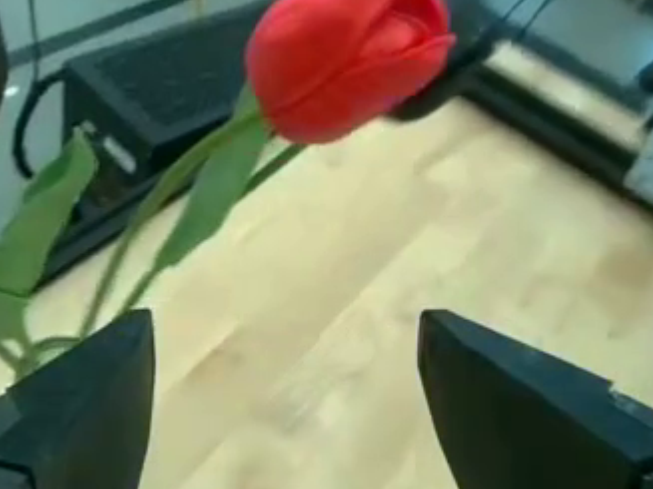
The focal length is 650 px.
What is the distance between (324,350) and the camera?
48.3 cm

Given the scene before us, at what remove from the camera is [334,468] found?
16.81 inches

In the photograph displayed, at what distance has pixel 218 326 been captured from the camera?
466 millimetres

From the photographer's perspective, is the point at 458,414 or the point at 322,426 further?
the point at 322,426

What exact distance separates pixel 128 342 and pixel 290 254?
1.457 ft

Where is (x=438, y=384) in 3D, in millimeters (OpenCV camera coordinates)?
(16, 21, 102)

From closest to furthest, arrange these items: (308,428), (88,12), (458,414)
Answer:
1. (458,414)
2. (308,428)
3. (88,12)

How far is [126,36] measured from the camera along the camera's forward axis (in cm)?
223.3

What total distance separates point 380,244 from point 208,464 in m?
0.252

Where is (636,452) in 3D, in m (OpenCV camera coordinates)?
(0.029, 0.020, 0.066)

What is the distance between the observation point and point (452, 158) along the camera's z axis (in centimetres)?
68.9

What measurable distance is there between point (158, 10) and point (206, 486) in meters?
2.341

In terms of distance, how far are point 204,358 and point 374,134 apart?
1.067 feet

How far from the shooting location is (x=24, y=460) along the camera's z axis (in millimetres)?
57

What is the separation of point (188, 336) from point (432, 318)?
0.367 meters

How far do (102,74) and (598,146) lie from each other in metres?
0.721

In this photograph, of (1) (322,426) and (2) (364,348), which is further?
(2) (364,348)

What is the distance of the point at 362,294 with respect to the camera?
20.86 inches

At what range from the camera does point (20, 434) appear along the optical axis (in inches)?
2.42

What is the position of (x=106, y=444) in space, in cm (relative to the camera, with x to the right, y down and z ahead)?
(-2.7, 2.5, 7.6)

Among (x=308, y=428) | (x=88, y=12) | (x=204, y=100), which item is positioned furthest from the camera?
(x=88, y=12)

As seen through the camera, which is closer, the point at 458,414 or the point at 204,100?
the point at 458,414

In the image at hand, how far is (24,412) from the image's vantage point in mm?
66
